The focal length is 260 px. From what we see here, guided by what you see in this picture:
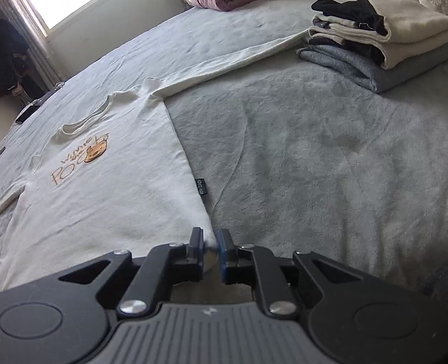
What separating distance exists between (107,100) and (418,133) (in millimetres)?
577

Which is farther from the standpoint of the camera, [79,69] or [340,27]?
[79,69]

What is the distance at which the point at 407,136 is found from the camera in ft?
0.613

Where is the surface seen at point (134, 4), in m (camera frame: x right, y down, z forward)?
(-0.860, -1.764, 1.965)

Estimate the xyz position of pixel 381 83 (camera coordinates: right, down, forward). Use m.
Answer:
(0.177, -0.107, 0.229)

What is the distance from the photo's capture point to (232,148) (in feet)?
0.865

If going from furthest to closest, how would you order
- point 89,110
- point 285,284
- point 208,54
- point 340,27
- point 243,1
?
1. point 243,1
2. point 89,110
3. point 208,54
4. point 340,27
5. point 285,284

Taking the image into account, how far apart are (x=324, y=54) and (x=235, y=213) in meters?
0.264

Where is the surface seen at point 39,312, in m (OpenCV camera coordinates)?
(-0.045, 0.033, 0.045)

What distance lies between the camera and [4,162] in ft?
2.398

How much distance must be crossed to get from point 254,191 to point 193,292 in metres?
0.097

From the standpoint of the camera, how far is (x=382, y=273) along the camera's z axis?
129 millimetres

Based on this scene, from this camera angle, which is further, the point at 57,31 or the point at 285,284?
the point at 57,31

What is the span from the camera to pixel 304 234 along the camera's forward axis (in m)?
0.171

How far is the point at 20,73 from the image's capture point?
5.809 feet

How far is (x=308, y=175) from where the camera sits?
0.203 meters

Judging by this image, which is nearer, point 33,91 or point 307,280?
point 307,280

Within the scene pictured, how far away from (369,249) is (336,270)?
0.292ft

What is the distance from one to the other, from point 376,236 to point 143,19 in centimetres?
271.2

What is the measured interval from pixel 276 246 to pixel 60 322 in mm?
150

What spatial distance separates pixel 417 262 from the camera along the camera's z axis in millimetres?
122

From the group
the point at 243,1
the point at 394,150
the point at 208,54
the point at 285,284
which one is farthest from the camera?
the point at 243,1

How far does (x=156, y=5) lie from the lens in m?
2.029
